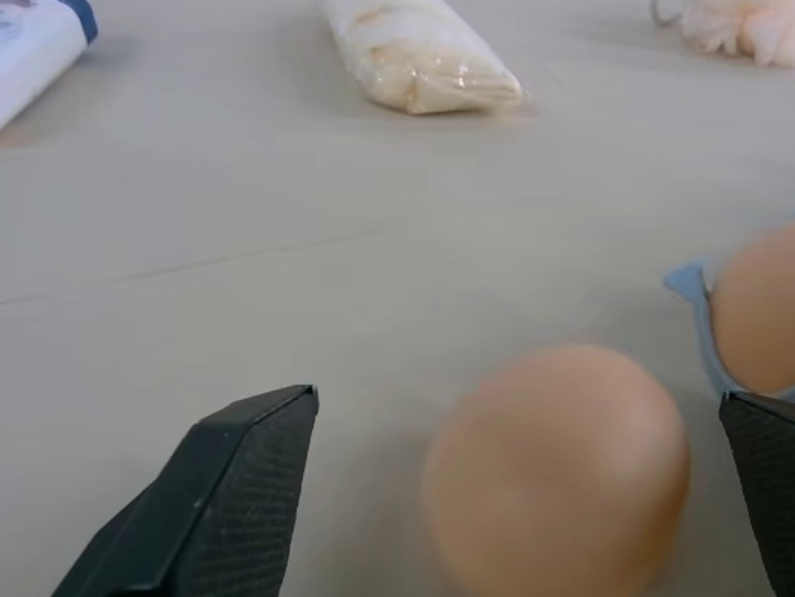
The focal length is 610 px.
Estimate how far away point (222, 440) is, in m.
0.072
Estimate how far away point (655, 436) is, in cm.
9.4
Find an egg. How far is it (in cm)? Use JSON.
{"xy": [557, 480], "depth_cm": 8.8}
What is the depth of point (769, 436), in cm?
8.5
